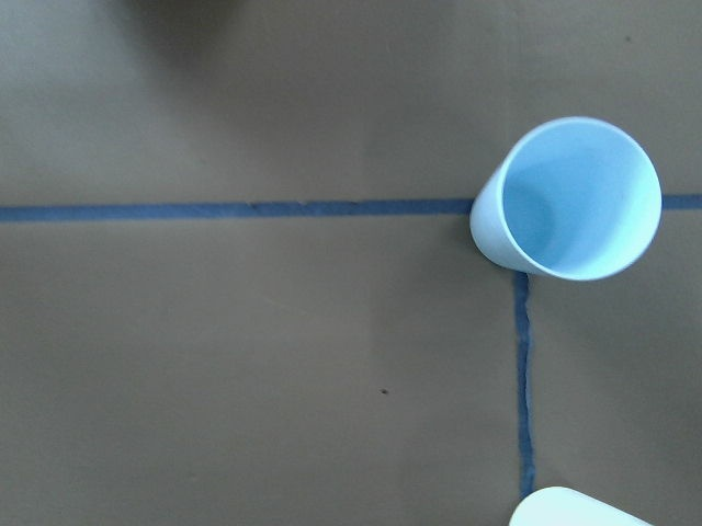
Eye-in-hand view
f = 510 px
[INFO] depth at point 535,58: 32.0 cm
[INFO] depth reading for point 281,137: 31.0 cm
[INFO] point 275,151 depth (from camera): 30.9 cm
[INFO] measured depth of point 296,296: 30.4 cm
